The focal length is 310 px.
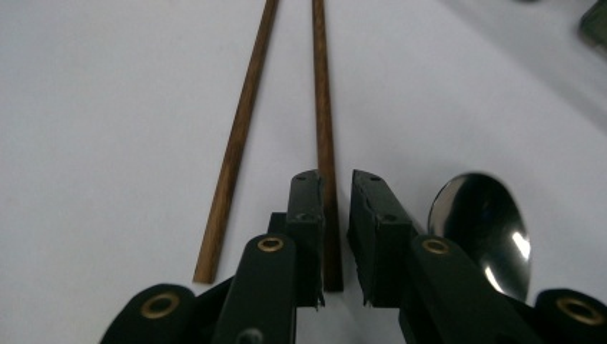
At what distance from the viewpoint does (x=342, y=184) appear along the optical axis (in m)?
0.12

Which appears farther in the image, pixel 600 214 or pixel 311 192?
pixel 600 214

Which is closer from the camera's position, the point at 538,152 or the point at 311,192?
the point at 311,192

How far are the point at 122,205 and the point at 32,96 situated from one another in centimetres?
7.6

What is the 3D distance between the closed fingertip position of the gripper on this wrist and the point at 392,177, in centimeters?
2.7

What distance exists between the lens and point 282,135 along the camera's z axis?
12.9 cm

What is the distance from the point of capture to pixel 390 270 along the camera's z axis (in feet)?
0.23

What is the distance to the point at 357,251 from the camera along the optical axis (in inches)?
3.33

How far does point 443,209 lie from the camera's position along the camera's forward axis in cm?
10.0

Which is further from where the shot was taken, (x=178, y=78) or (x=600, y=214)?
(x=178, y=78)

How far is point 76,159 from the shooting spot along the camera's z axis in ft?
0.42

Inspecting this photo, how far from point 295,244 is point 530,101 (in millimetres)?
123

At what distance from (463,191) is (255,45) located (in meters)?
0.11

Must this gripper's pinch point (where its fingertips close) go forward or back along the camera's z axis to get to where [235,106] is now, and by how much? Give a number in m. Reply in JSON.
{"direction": "forward", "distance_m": 0.023}

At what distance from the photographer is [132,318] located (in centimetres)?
5.2

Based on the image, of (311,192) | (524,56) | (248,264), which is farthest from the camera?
(524,56)

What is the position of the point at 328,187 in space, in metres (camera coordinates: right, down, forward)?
(0.009, 0.005, 0.110)

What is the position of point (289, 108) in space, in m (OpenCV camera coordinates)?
(-0.006, -0.027, 0.134)

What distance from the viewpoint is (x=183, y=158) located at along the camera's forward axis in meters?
0.13

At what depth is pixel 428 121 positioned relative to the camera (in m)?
0.13

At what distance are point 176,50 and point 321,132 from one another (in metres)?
0.08

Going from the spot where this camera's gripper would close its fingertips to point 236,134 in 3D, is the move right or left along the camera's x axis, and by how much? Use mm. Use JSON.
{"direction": "left", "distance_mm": 35}

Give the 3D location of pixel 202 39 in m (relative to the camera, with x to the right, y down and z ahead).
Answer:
(-0.049, -0.064, 0.151)

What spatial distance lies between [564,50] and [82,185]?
21.5cm

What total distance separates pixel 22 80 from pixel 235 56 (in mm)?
102

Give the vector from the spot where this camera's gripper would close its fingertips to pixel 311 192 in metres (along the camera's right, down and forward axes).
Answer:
(-0.007, -0.001, -0.029)

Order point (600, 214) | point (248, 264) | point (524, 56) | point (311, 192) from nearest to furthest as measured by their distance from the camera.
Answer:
point (248, 264)
point (311, 192)
point (600, 214)
point (524, 56)
